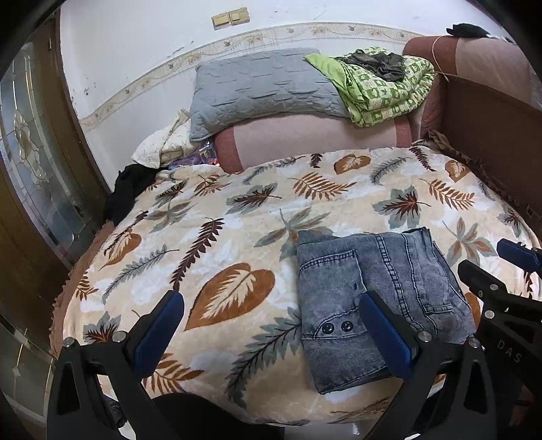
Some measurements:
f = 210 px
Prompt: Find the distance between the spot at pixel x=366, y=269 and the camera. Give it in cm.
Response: About 25.9 cm.

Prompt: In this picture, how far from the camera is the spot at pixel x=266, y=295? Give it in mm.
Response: Estimated at 321 mm.

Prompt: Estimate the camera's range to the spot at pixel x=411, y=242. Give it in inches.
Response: 10.3 in.

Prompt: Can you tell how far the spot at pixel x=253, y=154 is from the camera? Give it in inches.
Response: The depth is 29.2 in.

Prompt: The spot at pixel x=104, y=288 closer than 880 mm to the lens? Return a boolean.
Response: True

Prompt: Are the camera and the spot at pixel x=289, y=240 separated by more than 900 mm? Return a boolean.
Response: False

